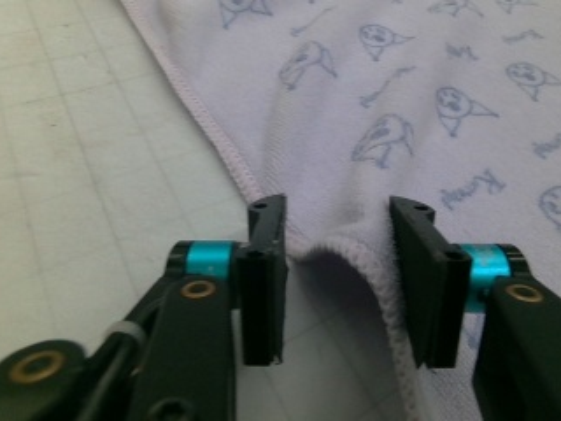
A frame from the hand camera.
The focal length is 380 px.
real distance the surface at x=330, y=181 to the stitched hem @ x=349, y=255 (centimeters) ... 3.3
the stitched hem @ x=349, y=255 z-depth (centimeters) ... 8.6
the surface at x=512, y=267 camera depth (centimeters) ... 7.5
the surface at x=372, y=67 depth from viewpoint (centimeters) ... 16.1
estimated depth of the surface at x=114, y=185 (centimeters) ... 12.2
less depth (the surface at x=330, y=181 vs the surface at x=435, y=99) ... surface at x=330, y=181
